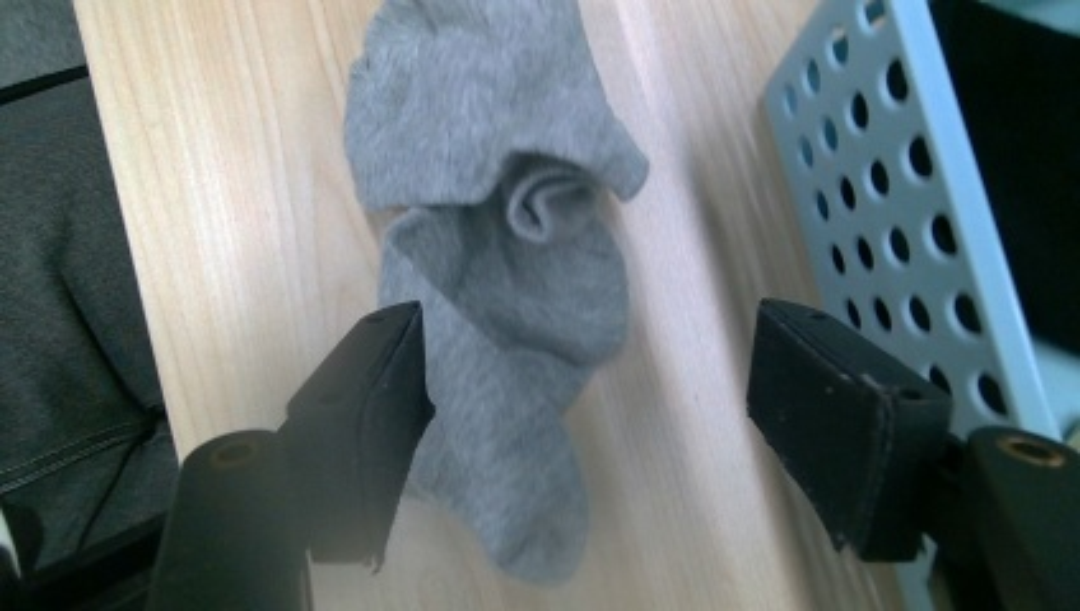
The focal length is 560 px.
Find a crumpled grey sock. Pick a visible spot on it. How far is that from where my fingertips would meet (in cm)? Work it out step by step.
Where the fingertips would meet: at (582, 337), depth ≈ 11.2 cm
Crumpled grey sock: at (510, 255), depth ≈ 16.8 cm
Forward = object depth − fingertip depth = 16.8 − 11.2 = 5.6 cm
Right of the fingertips ≈ -1.7 cm
Down from the fingertips ≈ -2.1 cm
Distance = √(forward² + right² + down²) = √(5.6² + (-1.7)² + (-2.1)²) = 6.2 cm
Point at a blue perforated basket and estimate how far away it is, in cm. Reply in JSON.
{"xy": [892, 192], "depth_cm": 11.3}
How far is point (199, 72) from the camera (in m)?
0.19
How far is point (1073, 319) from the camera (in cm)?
15.2
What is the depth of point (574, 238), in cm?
16.9
